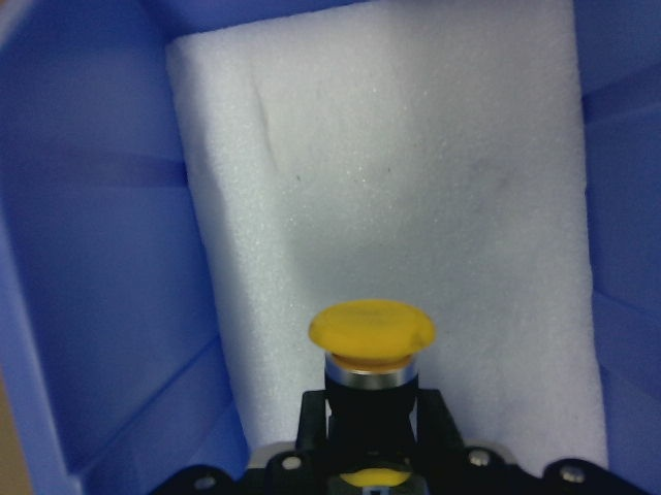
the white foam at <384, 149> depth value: 21 cm
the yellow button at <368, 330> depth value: 14 cm
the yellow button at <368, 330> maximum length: 4 cm
